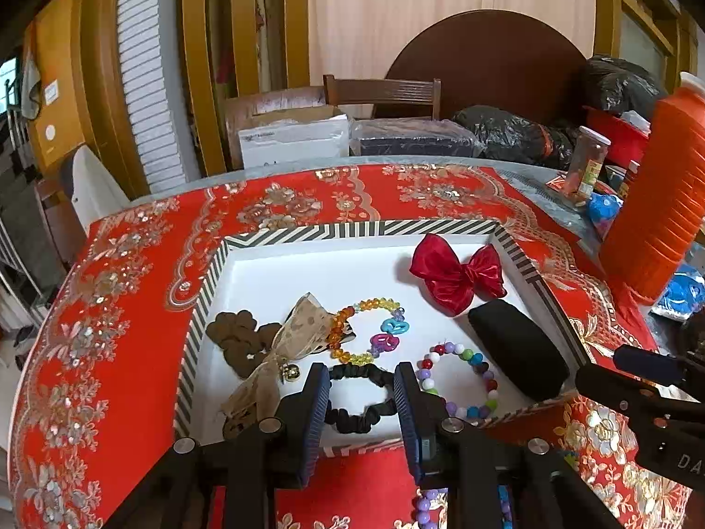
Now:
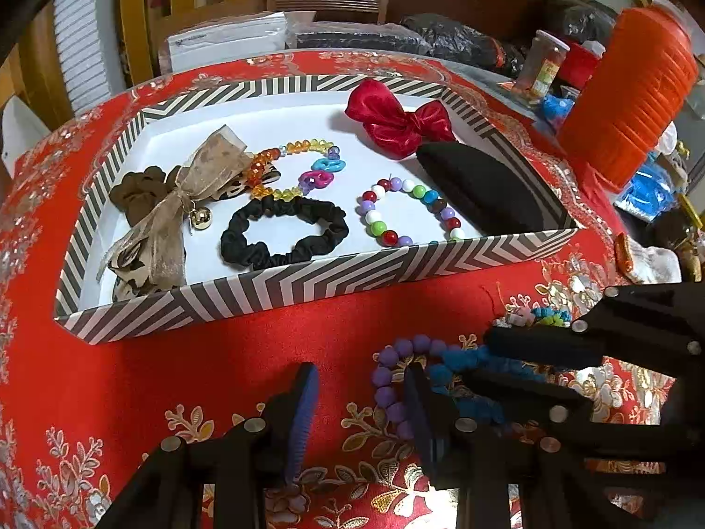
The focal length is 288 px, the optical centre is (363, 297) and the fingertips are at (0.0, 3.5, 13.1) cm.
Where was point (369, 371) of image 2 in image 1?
[414, 500]
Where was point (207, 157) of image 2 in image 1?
[297, 324]
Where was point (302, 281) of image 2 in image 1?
[373, 447]
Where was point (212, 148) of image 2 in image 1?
[300, 314]
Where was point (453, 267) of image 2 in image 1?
[487, 426]
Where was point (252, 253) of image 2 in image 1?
[336, 415]
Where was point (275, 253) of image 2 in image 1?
[353, 415]
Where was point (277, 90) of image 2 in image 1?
[348, 233]
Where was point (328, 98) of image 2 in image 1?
[394, 241]
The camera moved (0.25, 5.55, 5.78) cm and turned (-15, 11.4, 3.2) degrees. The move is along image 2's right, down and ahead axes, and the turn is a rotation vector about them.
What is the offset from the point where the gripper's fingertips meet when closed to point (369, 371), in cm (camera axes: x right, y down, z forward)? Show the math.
Same point in image 1: (414, 500)
Lens distortion: too large to triangulate
Depth by eye: about 13.2 cm
Right of the camera = (x - centre x) * depth / focal length = (369 - 363) * 13.2 / 288 = 0.3 cm
Down from the camera = (y - centre y) * depth / focal length = (371 - 297) * 13.2 / 288 = 3.4 cm
Offset = (right, down, depth) - fingertips = (0.3, 3.4, 13.2) - (0.0, 3.5, 13.1) = (0.3, -0.1, 0.1) cm
Is that point where the fingertips would close? yes
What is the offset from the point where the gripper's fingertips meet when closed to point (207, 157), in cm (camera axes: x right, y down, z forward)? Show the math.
Same point in image 1: (297, 324)
Lens distortion: too large to triangulate
Depth by eye: about 14.2 cm
Right of the camera: about -9.5 cm
Down from the camera: about -8.5 cm
Offset = (right, down, depth) - fingertips = (-9.5, -8.5, 14.2) - (0.0, 3.5, 13.1) = (-9.5, -12.0, 1.1) cm
Is that point where the fingertips would close? no
